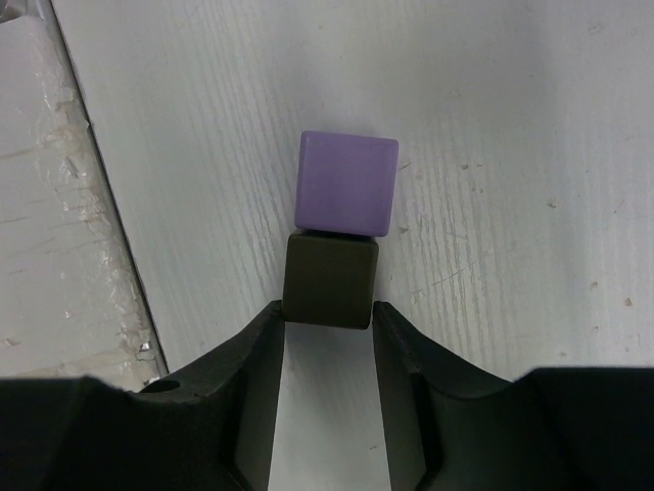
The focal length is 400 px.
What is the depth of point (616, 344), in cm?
15.6
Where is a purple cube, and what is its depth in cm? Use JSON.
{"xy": [345, 184], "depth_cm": 12.1}
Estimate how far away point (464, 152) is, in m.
0.14
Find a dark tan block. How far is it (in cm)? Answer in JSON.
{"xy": [329, 276], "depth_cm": 12.9}
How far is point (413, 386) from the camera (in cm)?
7.2
